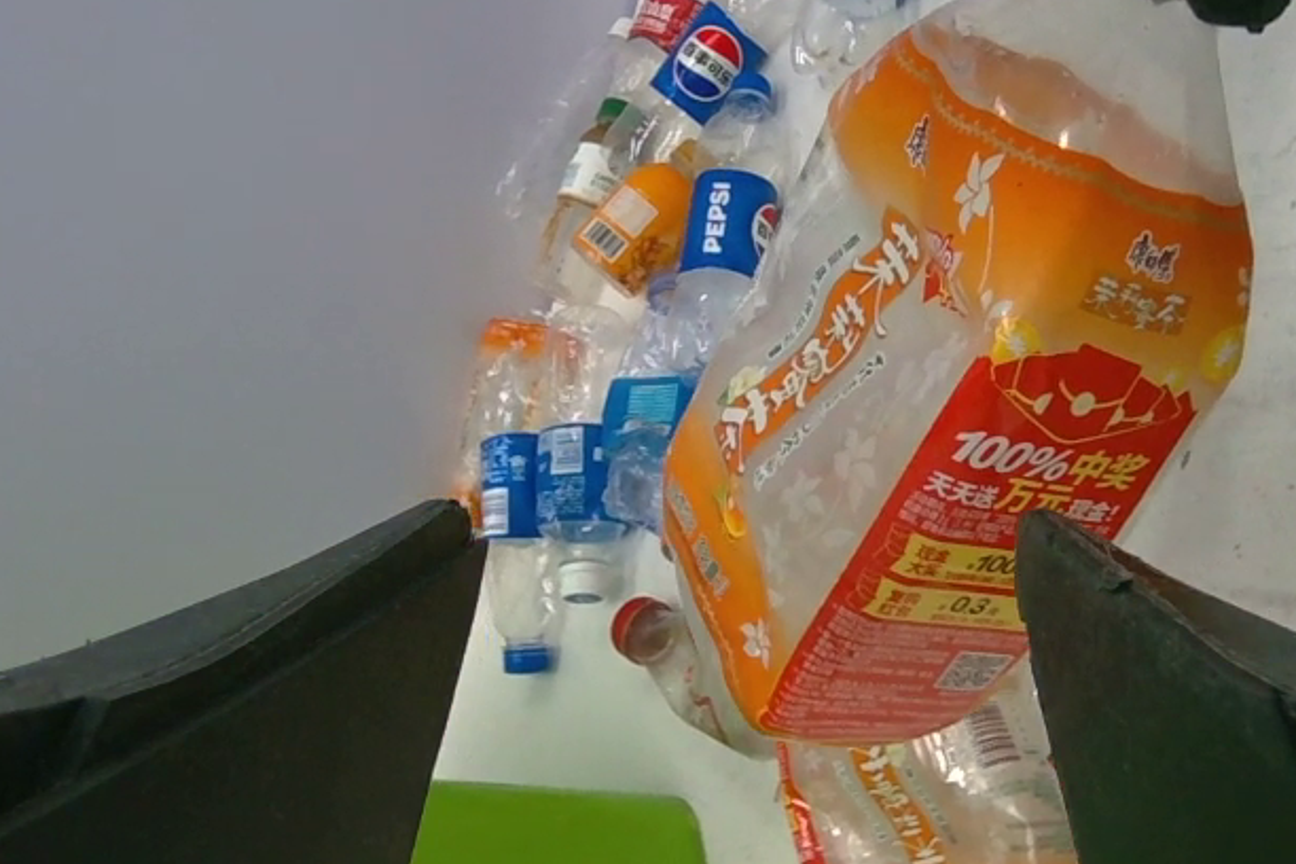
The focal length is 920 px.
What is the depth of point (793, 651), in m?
0.189
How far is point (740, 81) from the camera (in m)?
0.665
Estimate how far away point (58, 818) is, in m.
0.064
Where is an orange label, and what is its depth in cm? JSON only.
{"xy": [630, 238], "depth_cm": 64.5}
